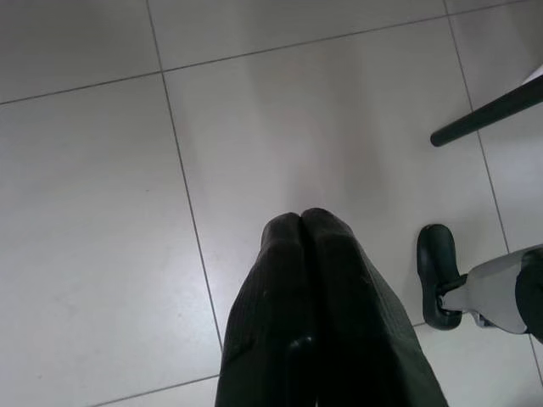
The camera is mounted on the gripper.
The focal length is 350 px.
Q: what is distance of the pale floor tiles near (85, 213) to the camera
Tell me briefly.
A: The pale floor tiles near (85, 213) sits about 60.7cm away.
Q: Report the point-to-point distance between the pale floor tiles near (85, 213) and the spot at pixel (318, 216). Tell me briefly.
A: roughly 62.9cm
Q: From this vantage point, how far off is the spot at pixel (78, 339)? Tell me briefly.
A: Depth: 59.5cm.
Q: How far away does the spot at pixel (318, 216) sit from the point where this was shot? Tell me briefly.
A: Depth: 8.8cm.
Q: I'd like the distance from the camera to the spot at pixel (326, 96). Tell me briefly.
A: Roughly 63.6cm.
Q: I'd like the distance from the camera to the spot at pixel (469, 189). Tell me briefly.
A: It's 65.0cm away.
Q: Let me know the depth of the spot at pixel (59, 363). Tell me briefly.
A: That's 59.1cm.
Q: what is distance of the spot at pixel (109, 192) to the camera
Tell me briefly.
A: 61.1cm from the camera.
